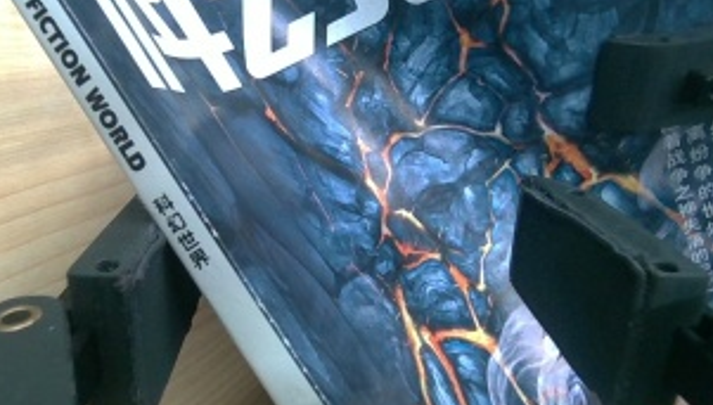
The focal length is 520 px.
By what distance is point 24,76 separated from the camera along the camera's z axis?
203mm

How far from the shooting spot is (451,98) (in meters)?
0.13

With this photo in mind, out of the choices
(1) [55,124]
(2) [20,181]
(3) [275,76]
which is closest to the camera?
(3) [275,76]

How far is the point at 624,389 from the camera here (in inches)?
2.98

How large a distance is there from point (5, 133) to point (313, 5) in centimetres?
14.0

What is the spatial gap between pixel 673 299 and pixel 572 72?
0.266 ft

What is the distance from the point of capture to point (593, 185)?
0.15 m

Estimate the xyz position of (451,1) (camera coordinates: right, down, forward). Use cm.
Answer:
(2.3, -4.9, 12.6)

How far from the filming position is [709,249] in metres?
0.16

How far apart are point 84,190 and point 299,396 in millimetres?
132

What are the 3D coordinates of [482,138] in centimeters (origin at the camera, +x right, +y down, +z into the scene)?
(3.2, -1.7, 13.7)

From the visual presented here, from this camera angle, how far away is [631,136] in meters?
0.15

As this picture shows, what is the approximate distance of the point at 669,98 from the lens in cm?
13.4

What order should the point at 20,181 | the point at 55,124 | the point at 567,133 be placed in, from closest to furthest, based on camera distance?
the point at 567,133 → the point at 20,181 → the point at 55,124

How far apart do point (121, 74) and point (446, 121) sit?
8.0cm

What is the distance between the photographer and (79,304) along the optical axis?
0.211 feet

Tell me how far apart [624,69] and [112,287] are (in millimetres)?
125

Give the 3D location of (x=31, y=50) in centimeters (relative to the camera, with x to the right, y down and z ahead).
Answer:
(-14.6, -6.8, 21.4)

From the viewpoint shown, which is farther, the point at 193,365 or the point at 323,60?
the point at 193,365

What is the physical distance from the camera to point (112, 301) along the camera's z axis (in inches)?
2.52

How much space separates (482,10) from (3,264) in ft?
0.52

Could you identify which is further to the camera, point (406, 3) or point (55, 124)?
point (55, 124)

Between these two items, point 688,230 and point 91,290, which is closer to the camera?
point 91,290
